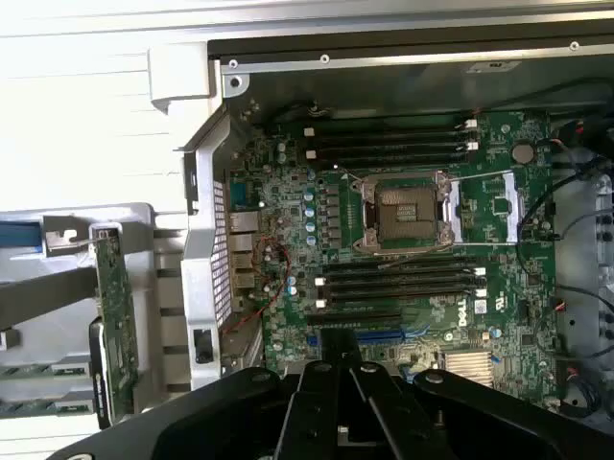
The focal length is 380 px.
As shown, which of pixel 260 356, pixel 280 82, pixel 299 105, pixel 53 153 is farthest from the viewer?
pixel 53 153

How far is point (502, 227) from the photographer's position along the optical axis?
36.4 cm

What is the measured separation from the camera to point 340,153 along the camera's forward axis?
355mm

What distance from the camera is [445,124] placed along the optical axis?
0.35 meters

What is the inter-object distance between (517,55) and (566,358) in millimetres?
304

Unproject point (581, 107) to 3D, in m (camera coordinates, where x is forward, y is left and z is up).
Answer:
(0.351, -0.259, 0.119)

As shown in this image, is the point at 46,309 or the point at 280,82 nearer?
the point at 280,82

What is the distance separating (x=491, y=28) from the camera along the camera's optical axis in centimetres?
20.6

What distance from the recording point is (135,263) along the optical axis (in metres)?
0.38

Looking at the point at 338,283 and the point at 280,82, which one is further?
the point at 338,283

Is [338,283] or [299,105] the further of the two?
[338,283]

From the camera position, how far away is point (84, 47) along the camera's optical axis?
0.37 meters

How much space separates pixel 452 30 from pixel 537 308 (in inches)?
11.22

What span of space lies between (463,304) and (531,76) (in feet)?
0.68

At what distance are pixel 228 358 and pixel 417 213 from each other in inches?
8.87

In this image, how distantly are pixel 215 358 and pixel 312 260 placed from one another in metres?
0.17

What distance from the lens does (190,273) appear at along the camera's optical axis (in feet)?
0.69

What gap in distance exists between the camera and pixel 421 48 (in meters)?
0.21

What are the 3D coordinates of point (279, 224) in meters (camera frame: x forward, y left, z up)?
(0.361, 0.026, 0.009)

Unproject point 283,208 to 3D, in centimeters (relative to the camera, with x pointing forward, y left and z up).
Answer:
(36.1, 2.2, 2.5)

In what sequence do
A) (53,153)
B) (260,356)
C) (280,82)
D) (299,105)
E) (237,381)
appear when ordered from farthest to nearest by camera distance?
1. (53,153)
2. (260,356)
3. (299,105)
4. (280,82)
5. (237,381)

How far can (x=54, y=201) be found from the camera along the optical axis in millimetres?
376

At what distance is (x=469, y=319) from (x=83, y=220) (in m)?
0.39
